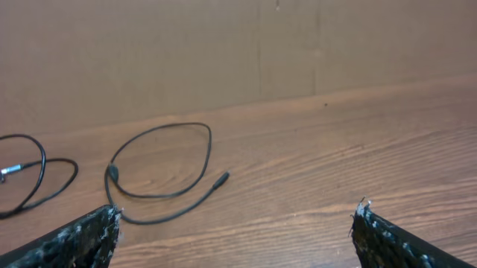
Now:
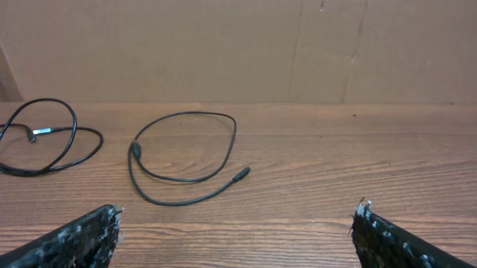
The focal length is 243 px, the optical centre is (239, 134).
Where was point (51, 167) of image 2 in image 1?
[24, 205]
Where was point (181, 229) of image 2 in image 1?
[166, 245]
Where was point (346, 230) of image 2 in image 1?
[327, 218]
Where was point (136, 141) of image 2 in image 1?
[112, 163]
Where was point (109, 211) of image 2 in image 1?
on the gripper
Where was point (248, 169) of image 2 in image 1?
[227, 174]
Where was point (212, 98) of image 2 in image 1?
[185, 109]
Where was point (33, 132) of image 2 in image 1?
[2, 171]
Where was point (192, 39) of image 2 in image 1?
[156, 53]
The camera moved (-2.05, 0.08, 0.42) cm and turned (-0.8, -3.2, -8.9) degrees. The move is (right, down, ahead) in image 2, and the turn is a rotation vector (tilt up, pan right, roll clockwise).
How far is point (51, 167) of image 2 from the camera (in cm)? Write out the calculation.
In image 1: (24, 205)
Lens distortion: small
Without the rotation = (24, 205) rotated by (0.8, 3.2, 8.9) degrees = (40, 167)
Parallax in x = 40 - 51 = -11 px
Pixels from centre = 40 - 239 = -199 px
Depth = (focal length · move right - pixels from centre · move ahead) / parallax = (243 · (-2.05) - (-199) · 0.42) / (-11) = (-498.15 - (-83.58)) / (-11) = -414.57 / (-11) = 37.7 cm
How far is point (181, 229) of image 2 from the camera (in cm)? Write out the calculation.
In image 1: (166, 245)
Lens distortion: small
Without the rotation = (166, 245) rotated by (0.8, 3.2, 8.9) degrees = (165, 228)
Parallax in x = 165 - 181 = -16 px
Pixels from centre = 165 - 239 = -74 px
Depth = (focal length · move right - pixels from centre · move ahead) / parallax = (243 · (-2.05) - (-74) · 0.42) / (-16) = (-498.15 - (-31.08)) / (-16) = -467.07 / (-16) = 29.2 cm
